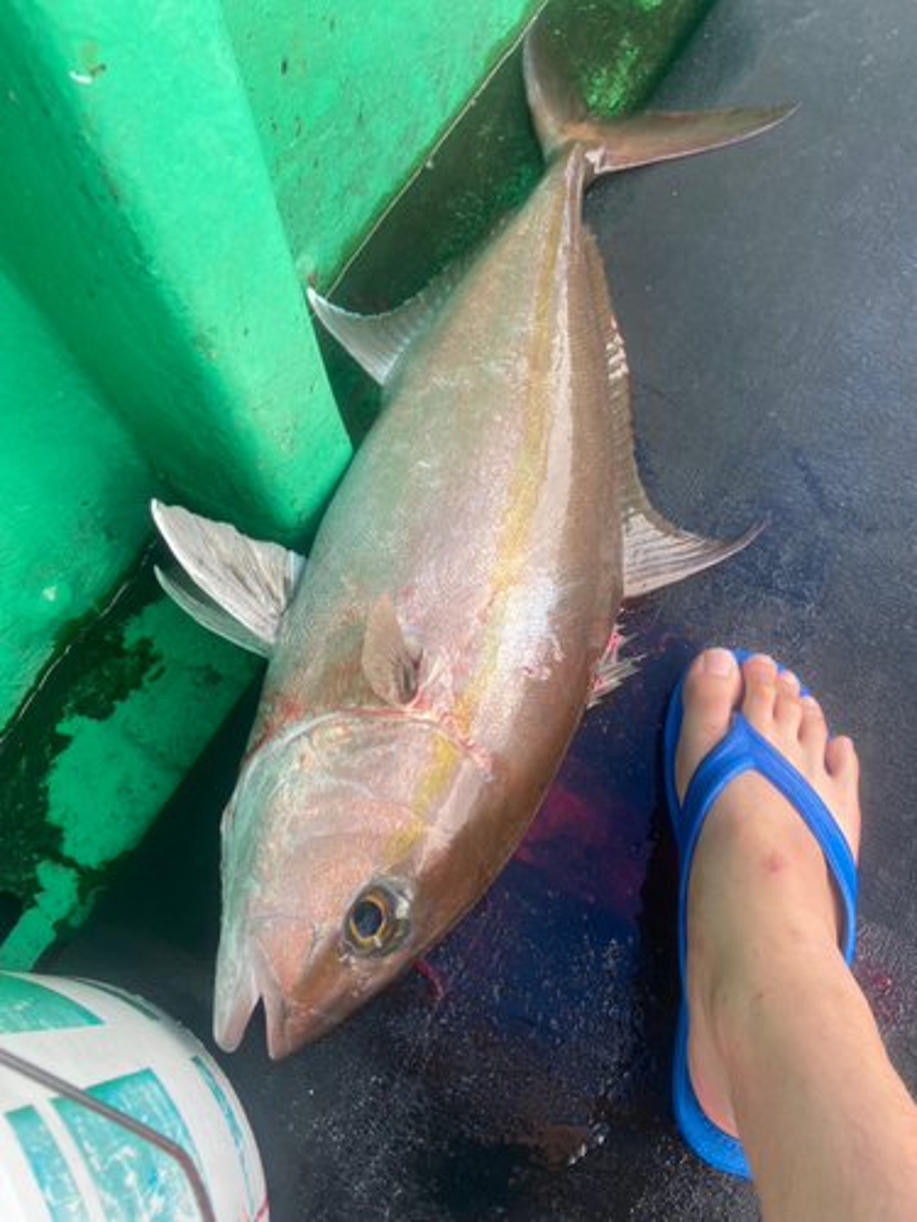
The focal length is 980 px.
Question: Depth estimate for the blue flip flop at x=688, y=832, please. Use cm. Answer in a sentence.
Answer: The distance between the lens and the blue flip flop at x=688, y=832 is 54.0 cm.

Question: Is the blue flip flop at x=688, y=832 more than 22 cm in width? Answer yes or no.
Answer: no

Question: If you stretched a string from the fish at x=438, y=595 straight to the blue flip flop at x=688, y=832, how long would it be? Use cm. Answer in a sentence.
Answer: The Euclidean distance from the fish at x=438, y=595 to the blue flip flop at x=688, y=832 measures 20.7 cm.

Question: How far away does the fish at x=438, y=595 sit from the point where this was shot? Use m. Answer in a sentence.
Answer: In this image, the depth of the fish at x=438, y=595 is roughly 0.451 m.

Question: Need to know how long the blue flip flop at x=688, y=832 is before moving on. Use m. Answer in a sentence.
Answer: In real life, the blue flip flop at x=688, y=832 is about 0.279 m long.

